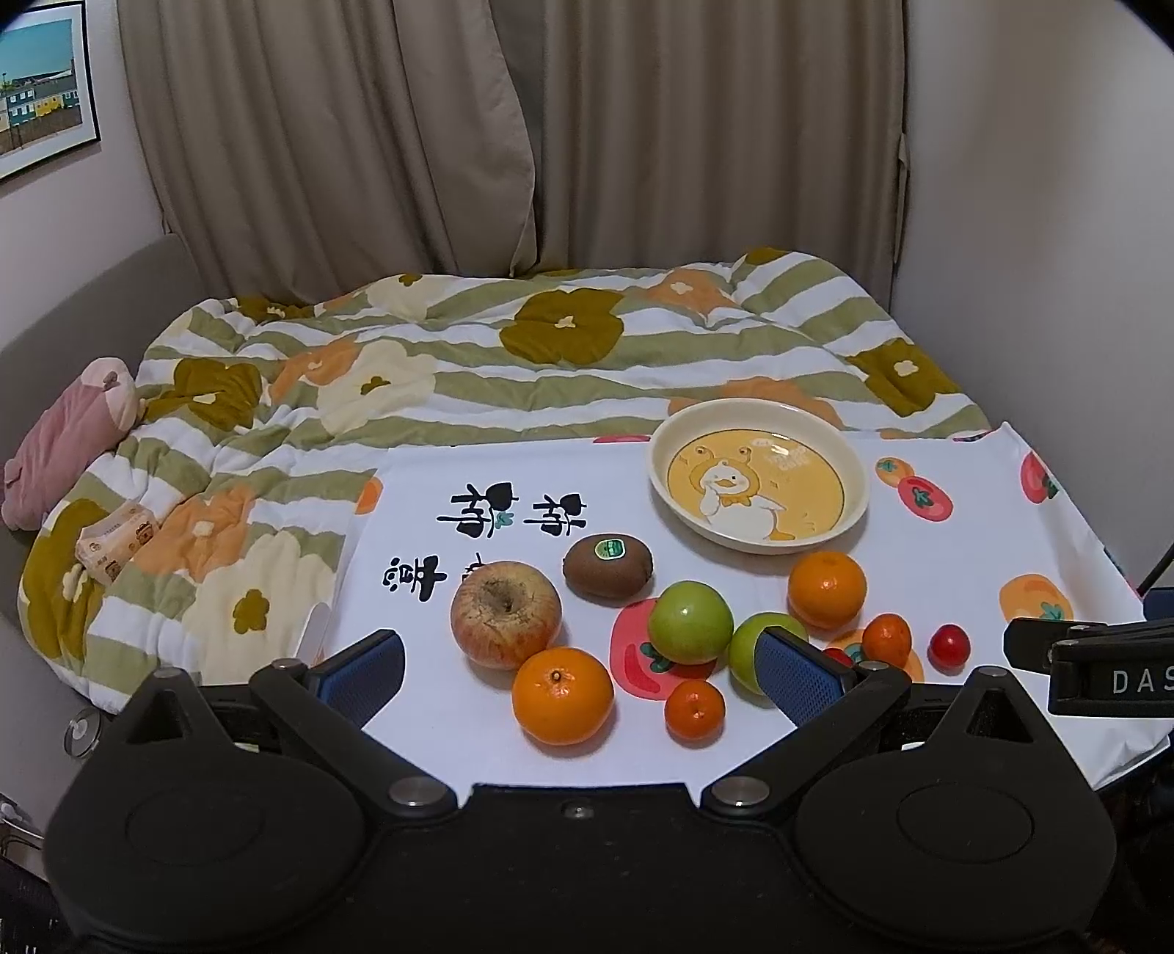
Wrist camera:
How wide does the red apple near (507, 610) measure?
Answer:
approx. 7.2 cm
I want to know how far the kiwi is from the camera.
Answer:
approx. 38.8 cm
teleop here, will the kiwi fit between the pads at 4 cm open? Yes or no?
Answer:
no
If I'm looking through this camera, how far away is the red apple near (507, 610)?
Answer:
approx. 34.0 cm
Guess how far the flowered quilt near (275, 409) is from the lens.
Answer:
approx. 100.1 cm
